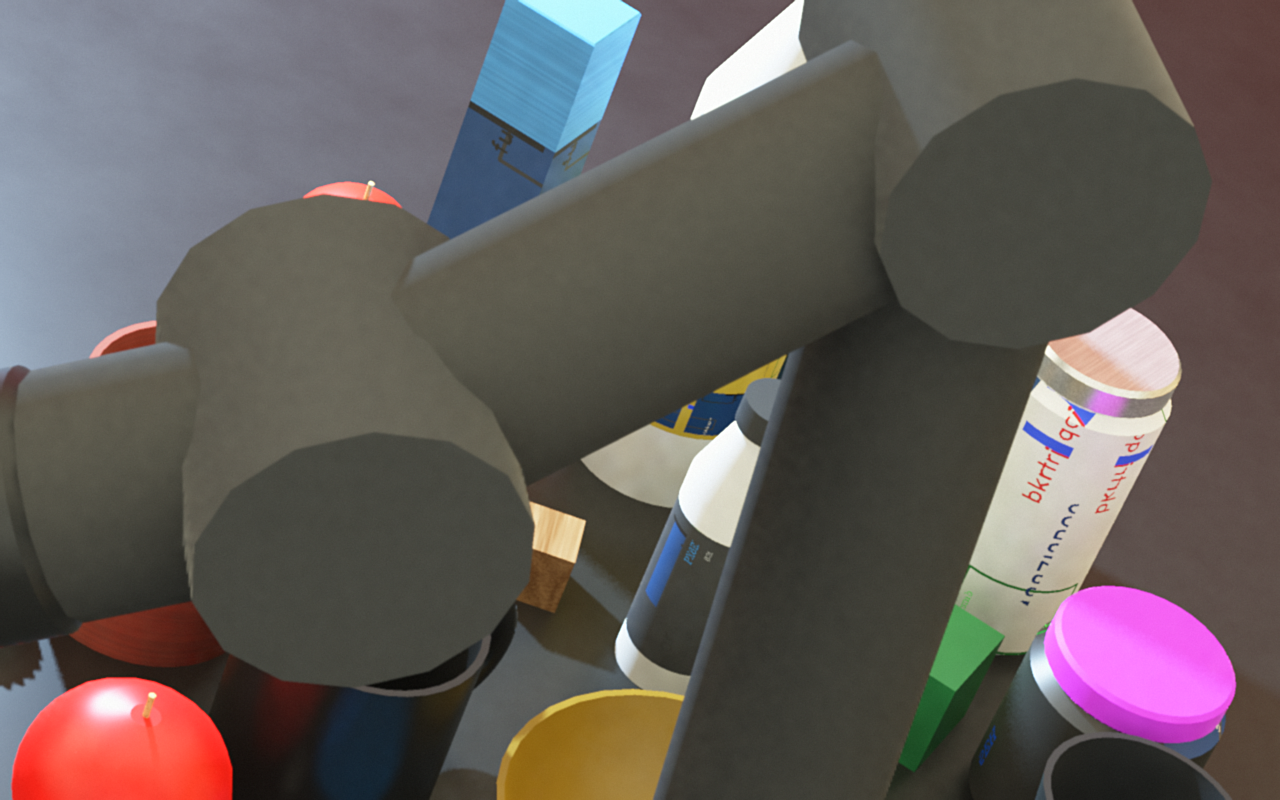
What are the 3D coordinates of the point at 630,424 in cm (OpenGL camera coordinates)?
(-0.2, -0.6, -90.3)

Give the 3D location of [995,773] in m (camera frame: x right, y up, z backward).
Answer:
(0.145, -0.152, -1.557)

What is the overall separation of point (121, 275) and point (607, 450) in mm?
226

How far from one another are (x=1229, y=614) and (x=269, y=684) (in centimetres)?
52.4

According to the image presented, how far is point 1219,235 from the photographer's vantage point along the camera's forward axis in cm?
198.7

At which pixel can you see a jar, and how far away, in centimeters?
(1106, 688), 150.8 centimeters

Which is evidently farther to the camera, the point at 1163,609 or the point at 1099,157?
the point at 1163,609

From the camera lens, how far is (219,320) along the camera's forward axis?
0.89 meters

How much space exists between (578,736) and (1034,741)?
18.9cm

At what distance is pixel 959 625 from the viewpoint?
1.59 m

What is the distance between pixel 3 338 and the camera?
1.61 meters

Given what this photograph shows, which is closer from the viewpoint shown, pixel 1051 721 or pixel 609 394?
pixel 609 394

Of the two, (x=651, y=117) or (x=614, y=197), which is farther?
(x=651, y=117)

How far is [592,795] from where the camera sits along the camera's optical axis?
4.888ft

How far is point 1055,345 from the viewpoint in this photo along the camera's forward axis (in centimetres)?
157.7

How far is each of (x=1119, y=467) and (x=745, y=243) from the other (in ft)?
2.39

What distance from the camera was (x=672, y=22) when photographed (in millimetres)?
1978

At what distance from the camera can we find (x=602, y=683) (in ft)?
5.13
